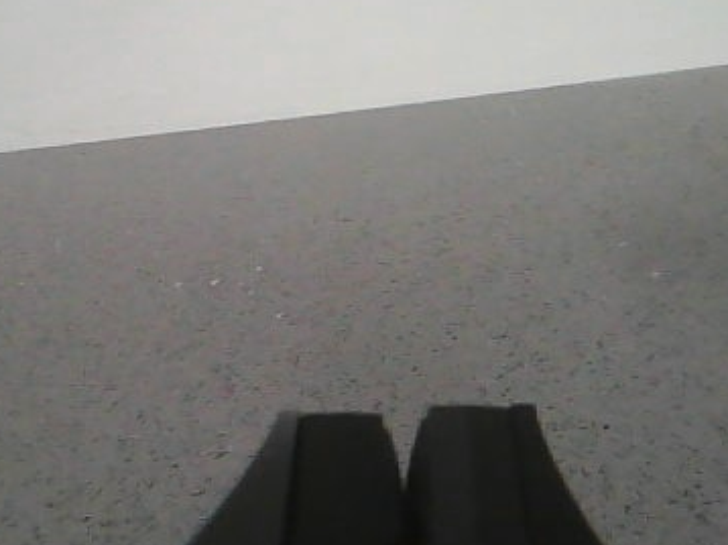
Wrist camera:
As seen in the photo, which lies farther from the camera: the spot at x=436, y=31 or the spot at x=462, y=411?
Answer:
The spot at x=436, y=31
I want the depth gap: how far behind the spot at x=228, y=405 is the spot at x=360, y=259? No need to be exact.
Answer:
Approximately 10 centimeters
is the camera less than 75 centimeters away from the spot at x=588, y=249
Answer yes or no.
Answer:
Yes
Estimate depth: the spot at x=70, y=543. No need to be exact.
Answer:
Approximately 31 centimeters
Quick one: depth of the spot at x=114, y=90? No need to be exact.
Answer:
Approximately 70 centimeters
